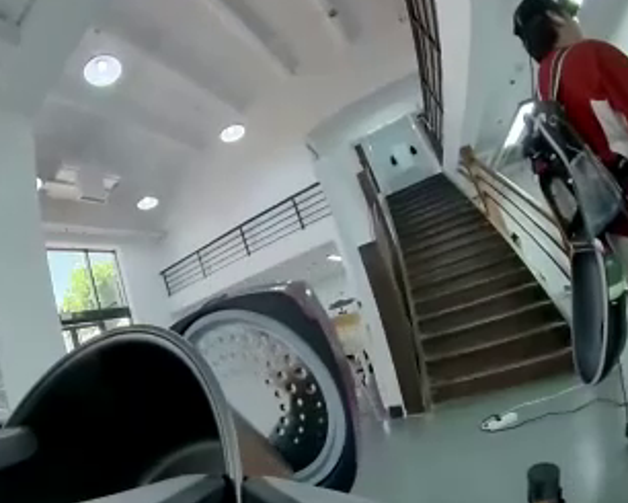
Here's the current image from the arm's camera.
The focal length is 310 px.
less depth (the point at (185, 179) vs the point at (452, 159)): The point at (452, 159)
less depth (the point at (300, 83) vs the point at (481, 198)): The point at (481, 198)
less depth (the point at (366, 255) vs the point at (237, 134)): The point at (366, 255)
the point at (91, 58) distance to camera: 11 ft
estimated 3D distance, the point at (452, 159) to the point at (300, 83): 11 ft
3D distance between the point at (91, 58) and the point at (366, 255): 14 ft
